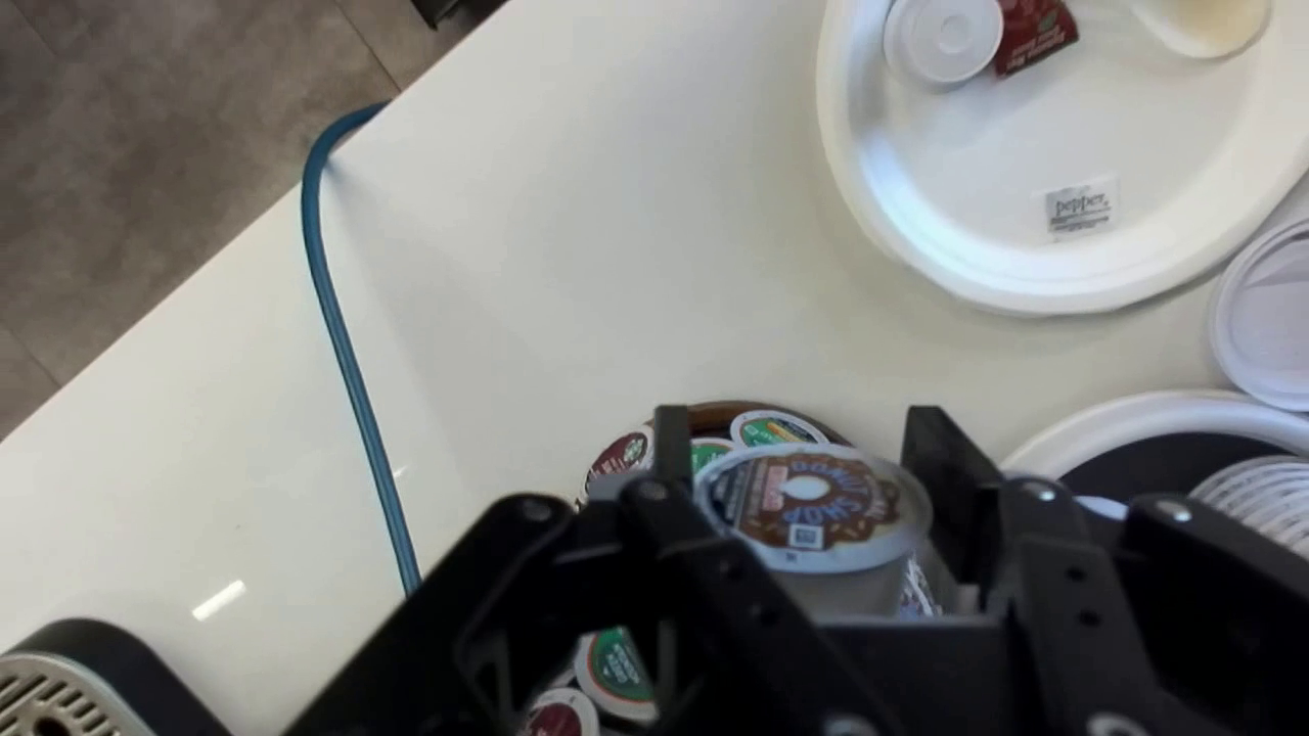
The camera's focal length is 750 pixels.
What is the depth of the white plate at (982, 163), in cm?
34.8
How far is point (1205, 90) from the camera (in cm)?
34.1
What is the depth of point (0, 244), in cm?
143.5
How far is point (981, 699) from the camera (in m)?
0.083
